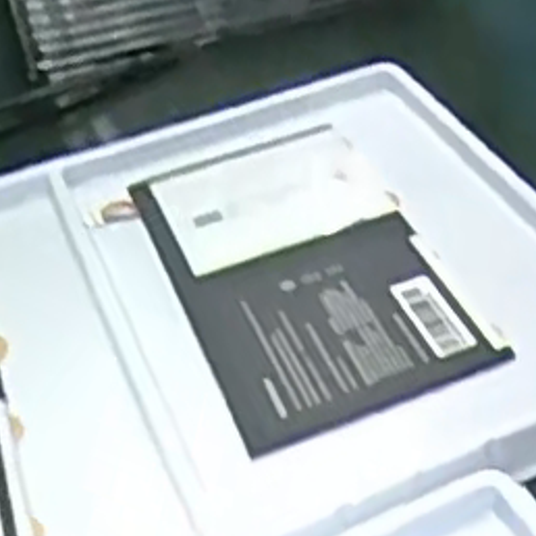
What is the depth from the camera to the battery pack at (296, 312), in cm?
45.0
